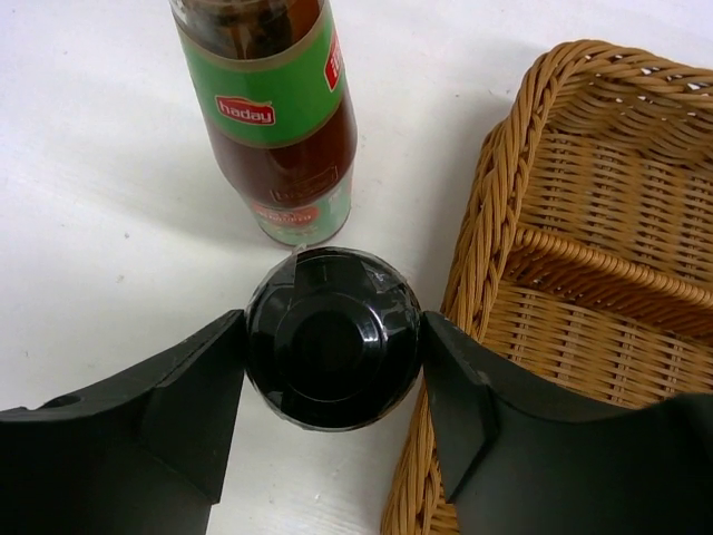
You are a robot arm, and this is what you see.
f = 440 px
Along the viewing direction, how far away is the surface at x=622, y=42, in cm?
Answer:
Maybe 27.1 cm.
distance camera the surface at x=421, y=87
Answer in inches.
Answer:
I'd say 10.3 in.
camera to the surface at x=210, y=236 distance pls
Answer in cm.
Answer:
Estimated at 24.5 cm.
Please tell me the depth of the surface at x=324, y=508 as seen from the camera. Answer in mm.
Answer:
Approximately 227 mm.
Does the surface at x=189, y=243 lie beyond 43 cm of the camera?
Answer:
No
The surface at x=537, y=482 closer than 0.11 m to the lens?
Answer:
Yes
